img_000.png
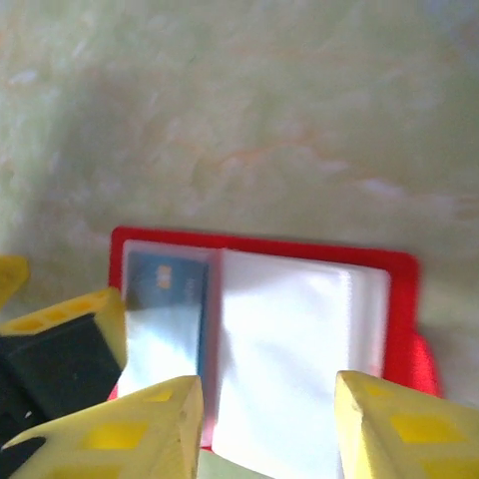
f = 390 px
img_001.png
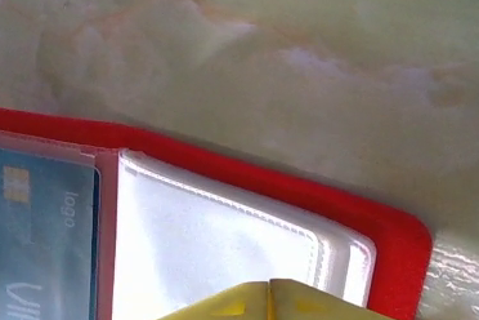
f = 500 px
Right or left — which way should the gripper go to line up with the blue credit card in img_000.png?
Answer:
left
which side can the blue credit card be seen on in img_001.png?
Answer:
left
